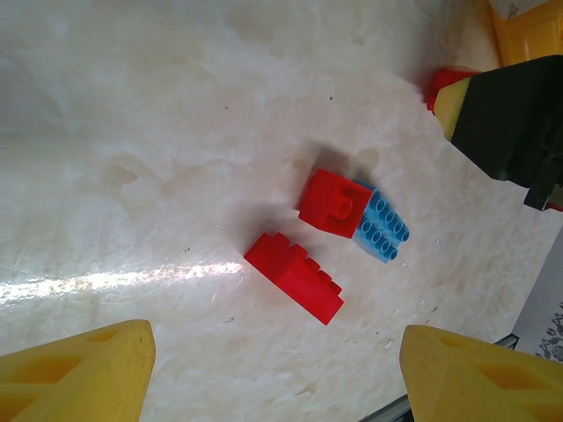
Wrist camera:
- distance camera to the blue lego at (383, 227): 24 centimetres.
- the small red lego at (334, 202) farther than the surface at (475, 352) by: 12 centimetres.
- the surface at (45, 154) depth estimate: 13 centimetres.
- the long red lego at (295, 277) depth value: 18 centimetres.
